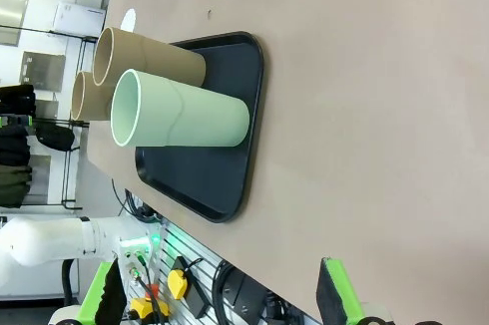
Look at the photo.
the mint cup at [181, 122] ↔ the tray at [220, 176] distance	0.138 m
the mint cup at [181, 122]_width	0.073 m
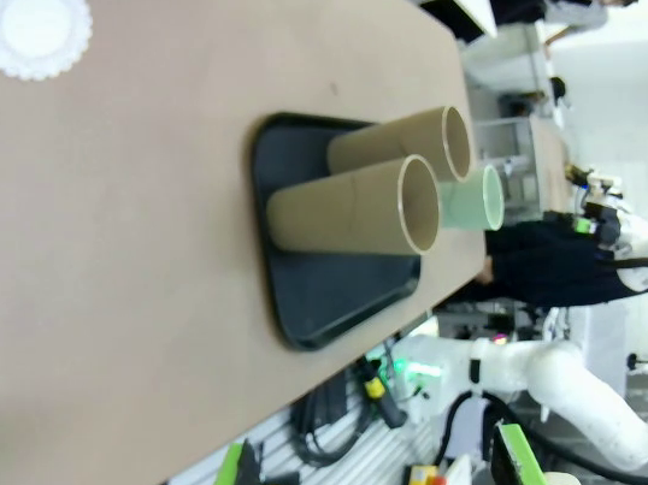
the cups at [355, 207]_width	0.074 m
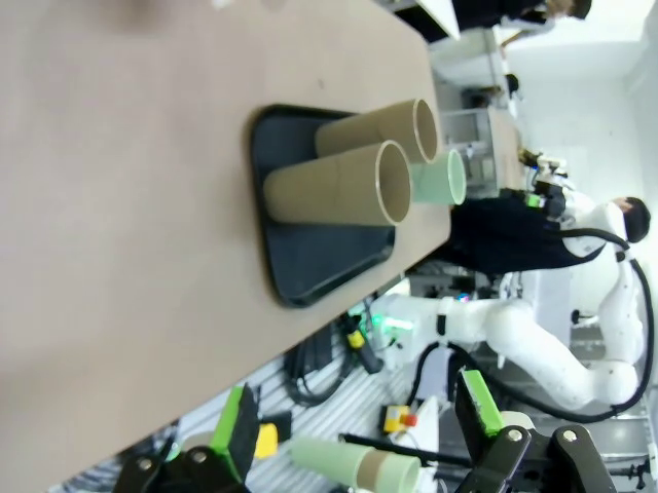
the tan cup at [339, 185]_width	0.075 m
